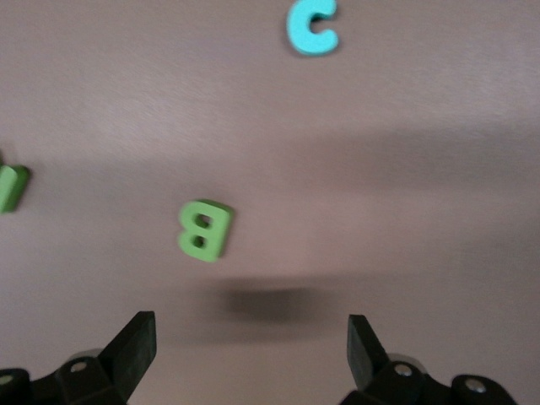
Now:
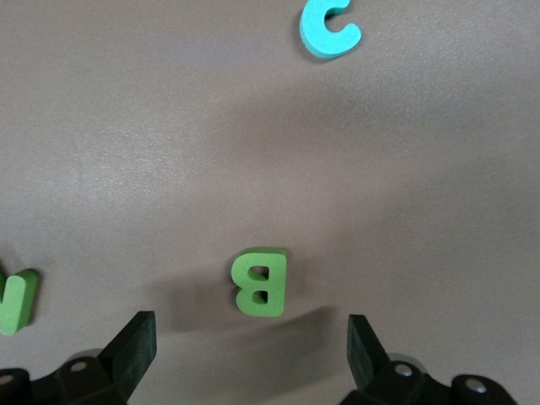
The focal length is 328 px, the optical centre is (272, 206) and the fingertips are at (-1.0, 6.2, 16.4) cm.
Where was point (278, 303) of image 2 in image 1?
[213, 251]
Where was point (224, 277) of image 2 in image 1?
[174, 216]
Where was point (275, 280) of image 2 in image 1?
[216, 231]
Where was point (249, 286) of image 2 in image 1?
[191, 229]
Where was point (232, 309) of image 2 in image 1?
[172, 244]
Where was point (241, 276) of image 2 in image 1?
[188, 219]
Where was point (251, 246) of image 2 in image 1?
[205, 198]
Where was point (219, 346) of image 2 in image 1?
[155, 273]
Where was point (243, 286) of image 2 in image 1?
[186, 228]
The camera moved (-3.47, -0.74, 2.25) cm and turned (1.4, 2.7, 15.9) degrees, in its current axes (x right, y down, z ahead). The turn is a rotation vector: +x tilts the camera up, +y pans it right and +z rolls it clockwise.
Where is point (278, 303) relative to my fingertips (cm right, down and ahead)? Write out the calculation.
Same point in image 1: (213, 251)
Lens distortion: small
Corrected for the turn = (213, 251) rotated by (-1.4, -2.7, -15.9) degrees = (213, 276)
Disparity in x = 213 - 278 = -65 px
Pixels from centre = 213 - 272 = -59 px
Depth = (focal length · move right - pixels from centre · move ahead) / disparity = (328 · (-3.47) - (-59) · 2.25) / (-65) = (-1138.16 - (-132.75)) / (-65) = -1005.41 / (-65) = 15.5 cm
Right of the camera = (x - centre x) · depth / focal length = (278 - 272) · 15.5 / 328 = 0.3 cm
Down from the camera = (y - centre y) · depth / focal length = (303 - 206) · 15.5 / 328 = 4.6 cm
Offset = (right, down, depth) - fingertips = (0.3, 4.6, 15.5) - (-1.0, 6.2, 16.4) = (1.3, -1.6, -0.9) cm
Between the fingers? maybe
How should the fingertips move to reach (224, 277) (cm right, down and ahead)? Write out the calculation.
Same point in image 1: (174, 216)
Lens distortion: small
Corrected for the turn = (174, 216) rotated by (-1.4, -2.7, -15.9) degrees = (165, 253)
Disparity in x = 165 - 224 = -59 px
Pixels from centre = 165 - 272 = -107 px
Depth = (focal length · move right - pixels from centre · move ahead) / disparity = (328 · (-3.47) - (-107) · 2.25) / (-59) = (-1138.16 - (-240.75)) / (-59) = -897.41 / (-59) = 15.2 cm
Right of the camera = (x - centre x) · depth / focal length = (224 - 272) · 15.2 / 328 = -2.2 cm
Down from the camera = (y - centre y) · depth / focal length = (277 - 206) · 15.2 / 328 = 3.3 cm
Offset = (right, down, depth) - fingertips = (-2.2, 3.3, 15.2) - (-1.0, 6.2, 16.4) = (-1.2, -2.9, -1.2) cm
Between the fingers? no
